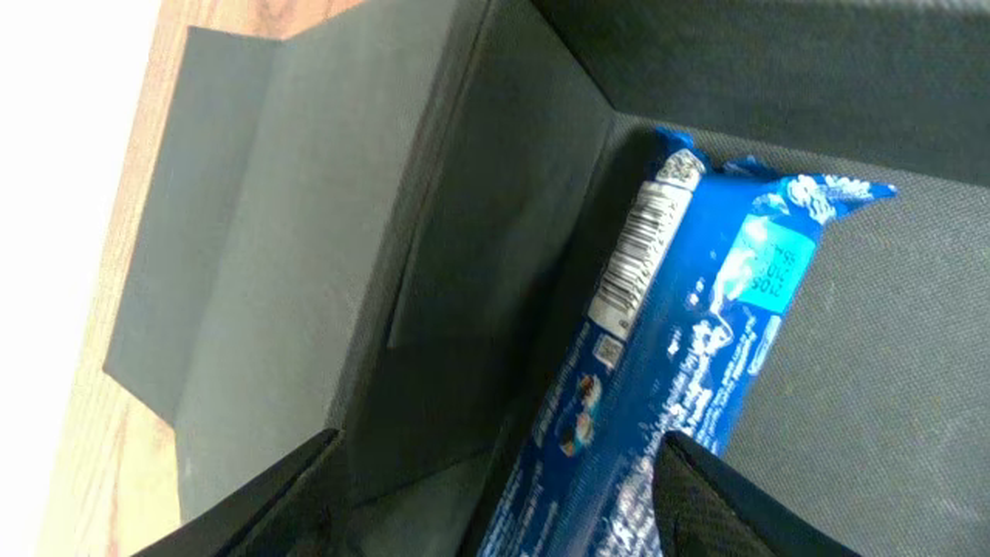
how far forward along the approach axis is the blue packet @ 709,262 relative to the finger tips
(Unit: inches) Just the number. 1.3
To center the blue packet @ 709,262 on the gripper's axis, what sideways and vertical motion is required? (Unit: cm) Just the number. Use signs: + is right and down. [4.8, -2.6]
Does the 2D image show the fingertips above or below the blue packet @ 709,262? below
